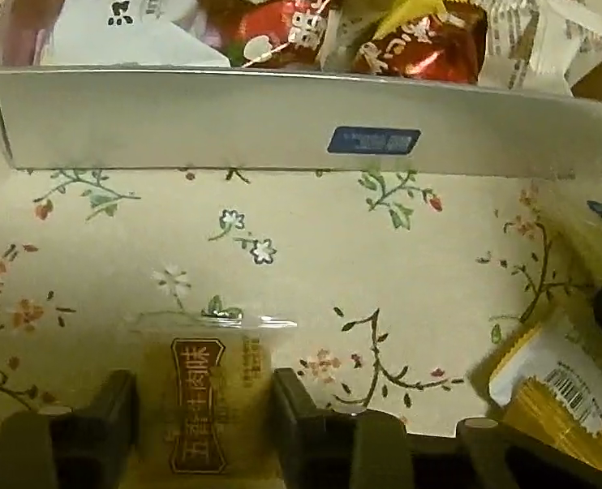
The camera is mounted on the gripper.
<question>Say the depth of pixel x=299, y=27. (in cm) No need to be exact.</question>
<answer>19 cm</answer>
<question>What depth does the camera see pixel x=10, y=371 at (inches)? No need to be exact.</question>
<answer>6 in</answer>
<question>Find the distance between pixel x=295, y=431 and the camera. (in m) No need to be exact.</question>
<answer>0.11 m</answer>
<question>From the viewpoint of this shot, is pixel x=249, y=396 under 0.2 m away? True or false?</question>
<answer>true</answer>
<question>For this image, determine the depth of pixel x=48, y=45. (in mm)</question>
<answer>173 mm</answer>
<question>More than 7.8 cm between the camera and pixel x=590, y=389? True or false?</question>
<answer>true</answer>
